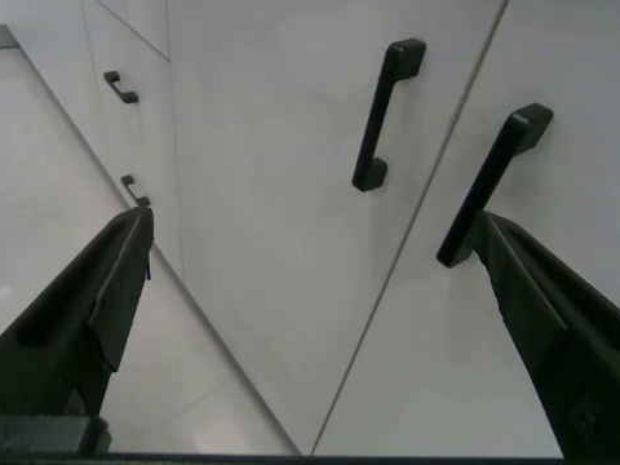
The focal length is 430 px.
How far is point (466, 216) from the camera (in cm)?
23.8
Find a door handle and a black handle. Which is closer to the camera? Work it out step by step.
Door handle: at (128, 97), depth ≈ 69.1 cm
Black handle: at (404, 52), depth ≈ 24.3 cm
Comparison: 24.3 < 69.1
Closer: black handle
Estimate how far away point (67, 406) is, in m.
0.076
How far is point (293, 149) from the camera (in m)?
0.389
